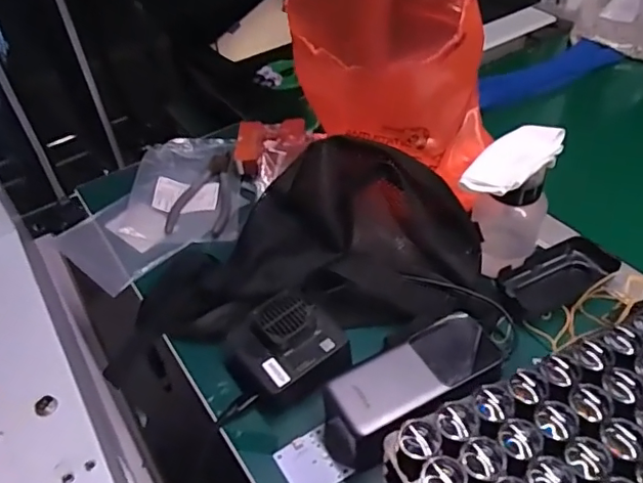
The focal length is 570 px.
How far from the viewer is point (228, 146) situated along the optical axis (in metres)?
0.694

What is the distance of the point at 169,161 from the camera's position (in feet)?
2.197

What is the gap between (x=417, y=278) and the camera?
0.514 m

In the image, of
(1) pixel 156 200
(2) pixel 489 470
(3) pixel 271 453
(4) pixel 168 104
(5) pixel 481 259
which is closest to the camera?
(2) pixel 489 470

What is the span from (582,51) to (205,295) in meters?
0.661

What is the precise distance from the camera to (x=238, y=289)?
501 millimetres

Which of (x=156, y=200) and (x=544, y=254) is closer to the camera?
(x=544, y=254)

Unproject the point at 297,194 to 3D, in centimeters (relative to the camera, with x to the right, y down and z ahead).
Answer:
(-2.2, -4.2, 51.7)

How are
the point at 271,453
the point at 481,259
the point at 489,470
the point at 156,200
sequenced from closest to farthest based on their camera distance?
the point at 489,470
the point at 271,453
the point at 481,259
the point at 156,200

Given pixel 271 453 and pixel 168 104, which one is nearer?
pixel 271 453

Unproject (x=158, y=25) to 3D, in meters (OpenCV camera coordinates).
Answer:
(-0.356, -0.472, 1.244)

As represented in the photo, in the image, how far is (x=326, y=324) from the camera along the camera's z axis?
461 millimetres

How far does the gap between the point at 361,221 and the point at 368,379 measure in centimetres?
15.5

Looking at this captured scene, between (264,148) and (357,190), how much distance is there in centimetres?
18.5

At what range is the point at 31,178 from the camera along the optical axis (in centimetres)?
130.4

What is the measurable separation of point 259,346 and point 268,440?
71 millimetres

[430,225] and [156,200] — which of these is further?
[156,200]

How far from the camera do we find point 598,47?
0.818m

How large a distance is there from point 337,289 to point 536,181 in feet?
0.623

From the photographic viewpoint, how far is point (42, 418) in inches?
18.81

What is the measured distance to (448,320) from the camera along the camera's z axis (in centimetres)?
44.0

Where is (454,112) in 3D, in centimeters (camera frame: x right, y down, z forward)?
(11.7, -11.4, 50.2)

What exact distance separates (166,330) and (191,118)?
100.3 cm
